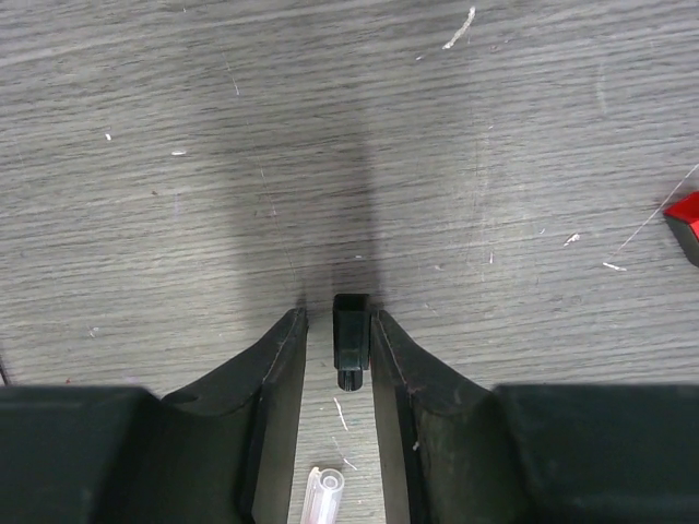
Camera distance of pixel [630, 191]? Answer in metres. 0.13 meters
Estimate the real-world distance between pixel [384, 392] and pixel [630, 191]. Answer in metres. 0.10 meters
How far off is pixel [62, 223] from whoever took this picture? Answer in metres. 0.14 meters
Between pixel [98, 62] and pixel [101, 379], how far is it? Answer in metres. 0.11 meters
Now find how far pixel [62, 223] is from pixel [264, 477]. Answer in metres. 0.12 meters
